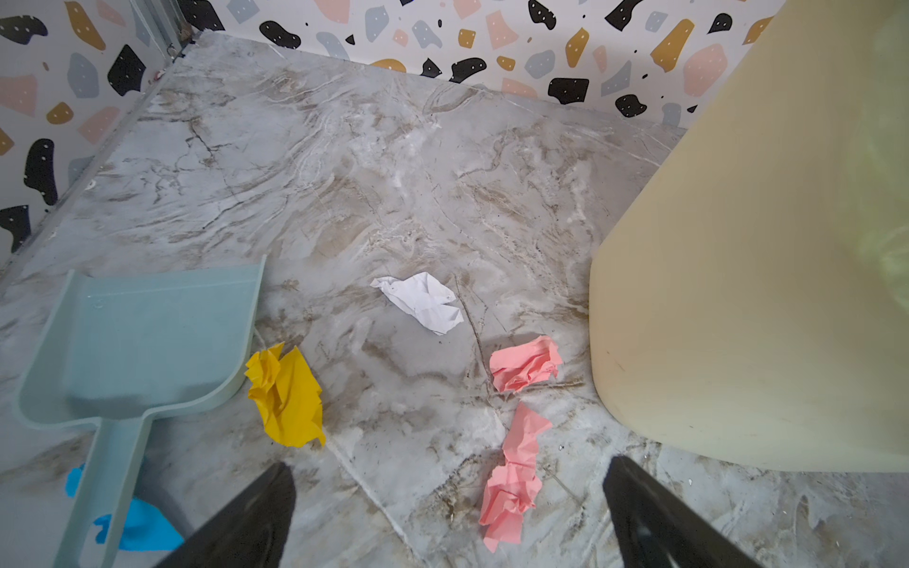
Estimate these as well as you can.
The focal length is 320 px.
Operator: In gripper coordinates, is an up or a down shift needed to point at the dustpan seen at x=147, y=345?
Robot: You'd move down.
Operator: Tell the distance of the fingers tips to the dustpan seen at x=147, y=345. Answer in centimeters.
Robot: Close to 25.1 cm.
